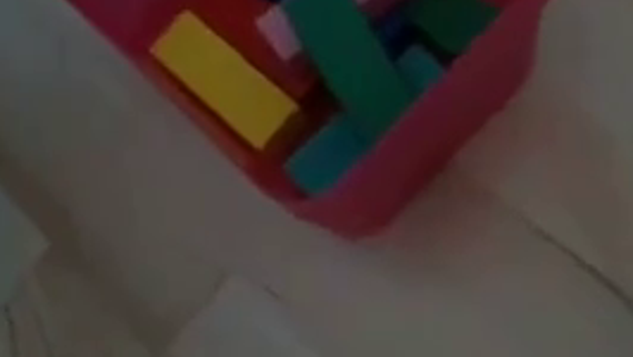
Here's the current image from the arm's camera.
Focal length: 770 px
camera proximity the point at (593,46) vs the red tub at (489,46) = red tub at (489,46)
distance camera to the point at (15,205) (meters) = 0.364
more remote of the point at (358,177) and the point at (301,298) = point at (301,298)
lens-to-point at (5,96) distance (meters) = 0.390
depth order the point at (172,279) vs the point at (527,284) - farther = point at (172,279)
